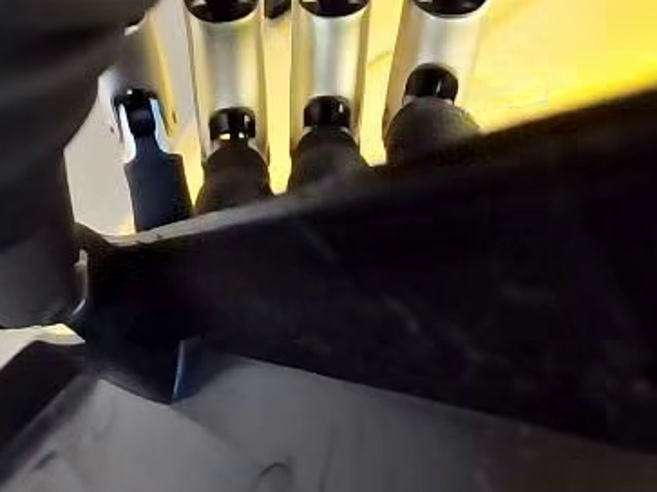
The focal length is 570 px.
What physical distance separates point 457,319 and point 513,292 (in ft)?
0.034

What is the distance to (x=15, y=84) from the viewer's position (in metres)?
0.058

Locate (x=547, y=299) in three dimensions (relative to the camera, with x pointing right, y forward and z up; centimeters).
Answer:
(2.4, 6.4, -0.6)

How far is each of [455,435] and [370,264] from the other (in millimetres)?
33

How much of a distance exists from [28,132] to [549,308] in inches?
2.45

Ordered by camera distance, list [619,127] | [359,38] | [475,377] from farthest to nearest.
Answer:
[359,38] → [475,377] → [619,127]

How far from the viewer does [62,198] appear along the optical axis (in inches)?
3.19

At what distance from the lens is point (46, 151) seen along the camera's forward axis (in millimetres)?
69

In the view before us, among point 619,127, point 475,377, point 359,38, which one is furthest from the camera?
point 359,38

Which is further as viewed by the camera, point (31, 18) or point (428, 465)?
point (428, 465)

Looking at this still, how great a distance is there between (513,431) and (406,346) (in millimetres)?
19

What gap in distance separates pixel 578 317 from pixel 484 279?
0.010m

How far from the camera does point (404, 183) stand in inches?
2.55

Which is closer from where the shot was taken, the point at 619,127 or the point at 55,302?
the point at 619,127

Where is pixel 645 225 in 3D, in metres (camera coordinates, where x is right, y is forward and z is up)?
(0.028, 0.053, 0.002)

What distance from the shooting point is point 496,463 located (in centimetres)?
8.6

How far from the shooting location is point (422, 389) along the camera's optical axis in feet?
0.293

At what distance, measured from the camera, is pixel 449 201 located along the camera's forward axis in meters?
0.062

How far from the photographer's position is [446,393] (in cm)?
8.6

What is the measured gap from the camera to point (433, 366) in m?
0.084

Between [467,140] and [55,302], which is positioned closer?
[467,140]

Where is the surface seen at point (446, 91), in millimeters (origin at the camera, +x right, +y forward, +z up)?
(27, 134, 36)
